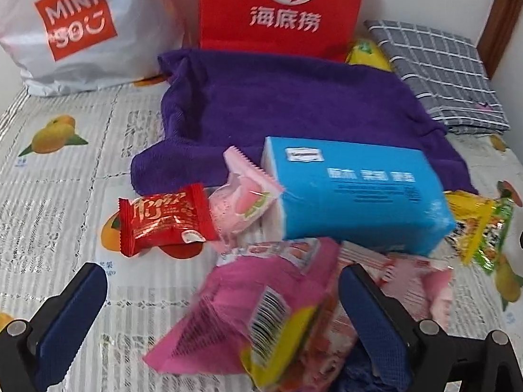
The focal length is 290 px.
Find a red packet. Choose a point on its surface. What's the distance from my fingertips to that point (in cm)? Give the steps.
Where the fingertips would meet: pixel (221, 260), depth ≈ 13.1 cm
Red packet: pixel (158, 220), depth ≈ 20.2 cm
Forward = object depth − fingertip depth = 20.2 − 13.1 = 7.1 cm
Right of the fingertips ≈ -4.5 cm
Down from the fingertips ≈ -0.9 cm
Straight-line distance = √(forward² + right² + down²) = √(7.1² + (-4.5)² + (-0.9)²) = 8.5 cm
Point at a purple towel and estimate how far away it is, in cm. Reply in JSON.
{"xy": [221, 100], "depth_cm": 34.7}
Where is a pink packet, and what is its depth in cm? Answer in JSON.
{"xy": [252, 310], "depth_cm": 12.1}
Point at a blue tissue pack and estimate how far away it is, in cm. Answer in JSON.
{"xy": [374, 196], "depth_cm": 18.5}
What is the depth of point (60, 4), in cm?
25.7
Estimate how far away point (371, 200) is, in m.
0.183
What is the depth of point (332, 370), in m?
0.128
